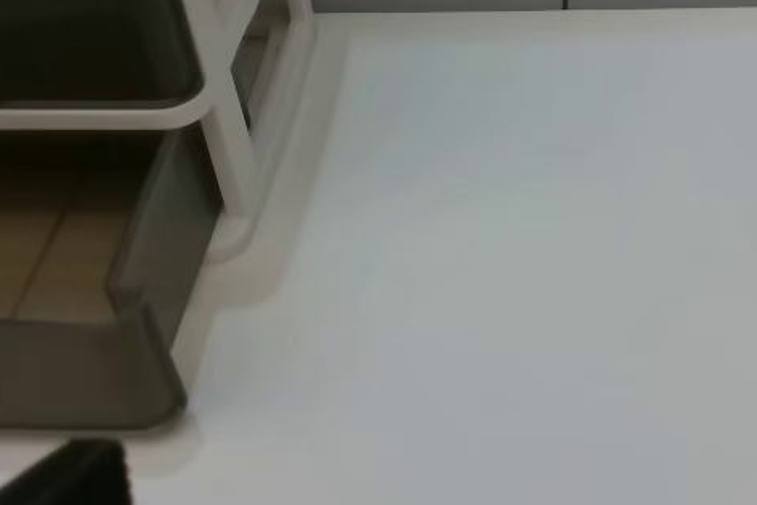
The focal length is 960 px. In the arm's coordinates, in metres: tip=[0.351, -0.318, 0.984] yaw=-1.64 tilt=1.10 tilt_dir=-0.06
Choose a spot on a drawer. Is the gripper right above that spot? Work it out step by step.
Drawer: pixel (58, 266)
Going straight down, the gripper lands: below the picture
Error right in the picture ≈ -0.228 m
Error up in the picture ≈ 0.260 m
Picture right, in the arm's axes = (cos(yaw), sin(yaw)) = (cos(-1.64), sin(-1.64)) = (-0.069, -0.998)
Picture up, in the arm's axes = (-sin(yaw), cos(yaw)) = (0.998, -0.069)
Move = error right · picture right + error up · picture up = -0.228 · (-0.069, -0.998) + 0.260 · (0.998, -0.069) = (0.275, 0.210) m
Target = tip + move = (0.351, -0.318) + (0.275, 0.210) = (0.626, -0.108) m
Distance to move = √(0.275² + 0.210²) = 0.346 m
Lined up (within 0.02 m)? 0.346 ≥ 0.02, so no
